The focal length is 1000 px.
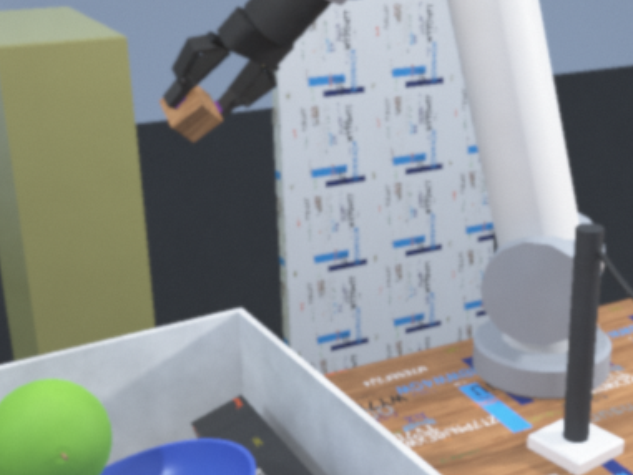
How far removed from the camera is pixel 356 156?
202.9cm

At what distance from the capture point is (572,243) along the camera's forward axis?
89.8 centimetres

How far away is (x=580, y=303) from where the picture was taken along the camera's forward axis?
0.778 m

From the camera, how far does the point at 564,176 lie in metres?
0.894

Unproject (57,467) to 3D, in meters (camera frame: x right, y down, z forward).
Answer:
(-0.162, 0.144, 0.633)

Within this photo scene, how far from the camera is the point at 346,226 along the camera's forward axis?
206.9cm

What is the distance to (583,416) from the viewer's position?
81.1 centimetres

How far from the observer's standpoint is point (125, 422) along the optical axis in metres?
0.822

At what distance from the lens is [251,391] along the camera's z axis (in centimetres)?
85.0

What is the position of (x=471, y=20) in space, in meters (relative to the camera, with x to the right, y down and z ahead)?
(0.134, -0.188, 0.856)

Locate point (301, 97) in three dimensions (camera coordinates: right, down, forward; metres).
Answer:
(-0.028, -0.273, 1.940)

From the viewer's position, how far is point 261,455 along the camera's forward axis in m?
0.734
